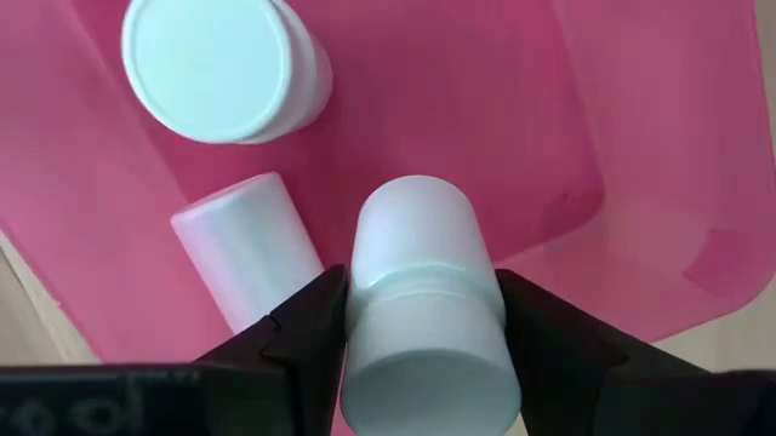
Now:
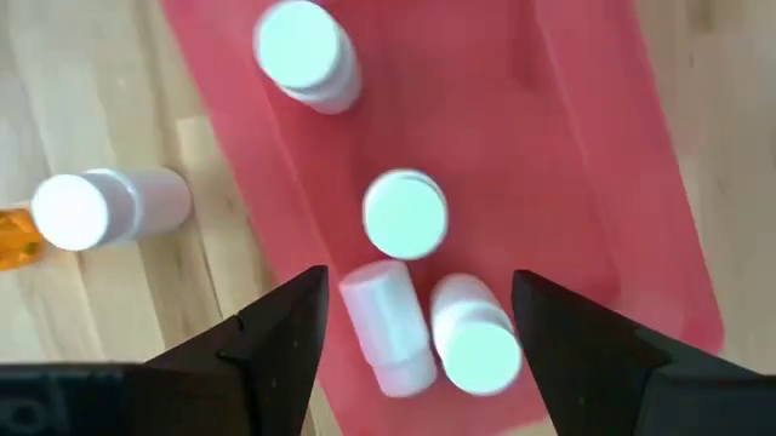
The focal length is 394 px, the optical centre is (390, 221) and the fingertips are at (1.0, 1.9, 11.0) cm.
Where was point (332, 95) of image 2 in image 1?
out of view
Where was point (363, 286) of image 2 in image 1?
[207, 215]
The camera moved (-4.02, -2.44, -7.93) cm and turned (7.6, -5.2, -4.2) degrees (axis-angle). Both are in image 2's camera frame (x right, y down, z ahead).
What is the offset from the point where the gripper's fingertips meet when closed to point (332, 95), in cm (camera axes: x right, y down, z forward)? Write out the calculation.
Same point in image 1: out of view, so can't triangulate
Depth by eye: about 18.6 cm
Right of the camera = (x - centre x) * depth / focal length = (332 - 390) * 18.6 / 394 = -2.7 cm
Down from the camera = (y - centre y) * depth / focal length = (95 - 221) * 18.6 / 394 = -5.9 cm
From the fingertips = (right, down, depth) - fingertips = (-2.7, -5.9, 18.6) - (1.0, 1.9, 11.0) = (-3.7, -7.8, 7.6) cm
Between the fingers? no
